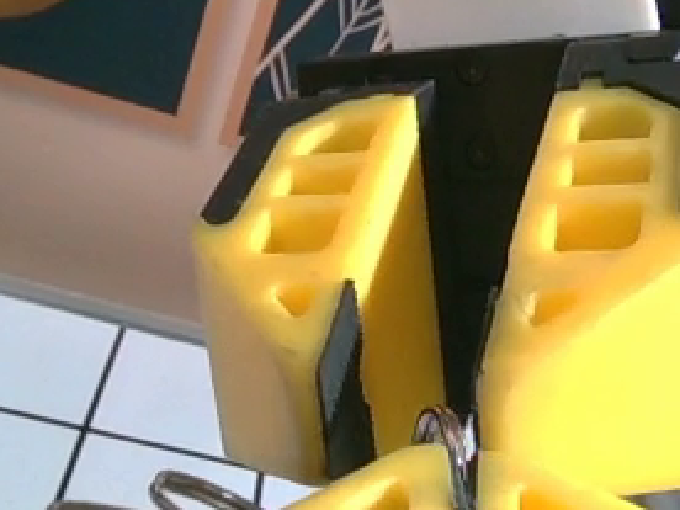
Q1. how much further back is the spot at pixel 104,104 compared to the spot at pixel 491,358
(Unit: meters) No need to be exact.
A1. 0.55 m

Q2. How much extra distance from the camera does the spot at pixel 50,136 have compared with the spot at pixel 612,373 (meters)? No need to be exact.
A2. 0.56 m

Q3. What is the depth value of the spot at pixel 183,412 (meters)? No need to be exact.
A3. 0.60 m

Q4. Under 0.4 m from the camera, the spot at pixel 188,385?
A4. Nope

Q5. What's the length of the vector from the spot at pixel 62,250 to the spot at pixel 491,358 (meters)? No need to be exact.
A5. 0.64 m

